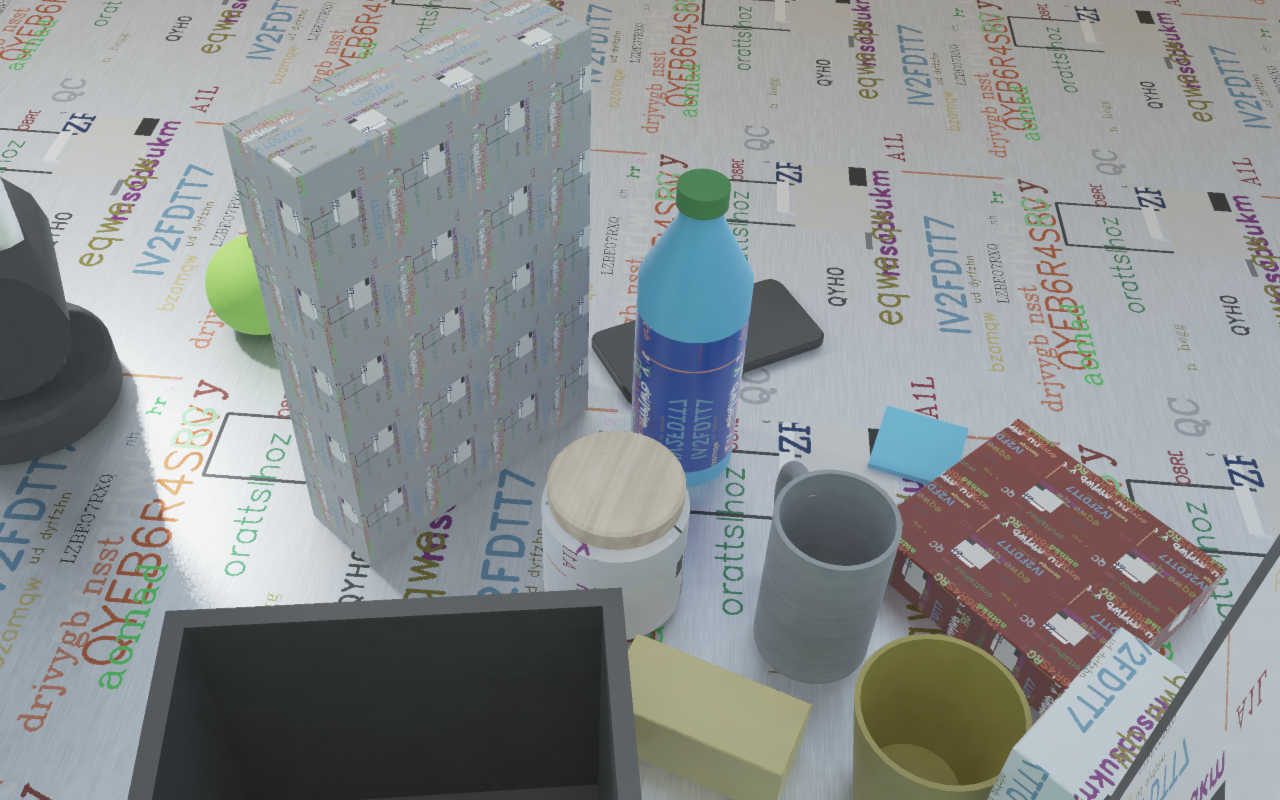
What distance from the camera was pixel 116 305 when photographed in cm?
94.1

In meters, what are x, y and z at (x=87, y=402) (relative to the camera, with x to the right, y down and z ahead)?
(-0.361, 0.002, 0.836)

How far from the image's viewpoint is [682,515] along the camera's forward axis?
2.342 ft

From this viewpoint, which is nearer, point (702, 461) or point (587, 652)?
point (587, 652)

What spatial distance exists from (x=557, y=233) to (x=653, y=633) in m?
0.243

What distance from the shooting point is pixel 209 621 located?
0.556m

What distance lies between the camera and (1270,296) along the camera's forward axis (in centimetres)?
99.5

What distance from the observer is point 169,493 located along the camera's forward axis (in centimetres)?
82.1

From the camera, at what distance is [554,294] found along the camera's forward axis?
78.0cm

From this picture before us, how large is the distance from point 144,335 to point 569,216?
1.192 feet

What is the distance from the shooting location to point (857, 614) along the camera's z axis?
0.694m

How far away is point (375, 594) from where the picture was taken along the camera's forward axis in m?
0.772

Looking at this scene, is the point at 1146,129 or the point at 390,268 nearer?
the point at 390,268

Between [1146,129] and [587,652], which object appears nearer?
[587,652]

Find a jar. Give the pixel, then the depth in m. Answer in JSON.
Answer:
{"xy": [618, 524], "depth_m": 0.686}

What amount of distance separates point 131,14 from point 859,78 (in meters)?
0.694

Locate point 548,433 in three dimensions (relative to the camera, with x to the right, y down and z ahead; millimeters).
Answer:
(-62, 23, 863)

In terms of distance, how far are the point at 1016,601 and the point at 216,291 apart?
563mm
